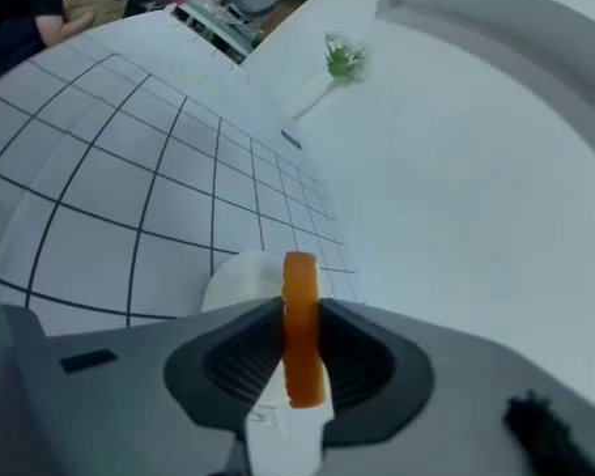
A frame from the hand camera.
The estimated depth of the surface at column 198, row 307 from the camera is 17 cm.
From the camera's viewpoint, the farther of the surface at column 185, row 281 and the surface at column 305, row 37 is the surface at column 305, row 37.
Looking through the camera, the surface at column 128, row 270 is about 13 cm away.
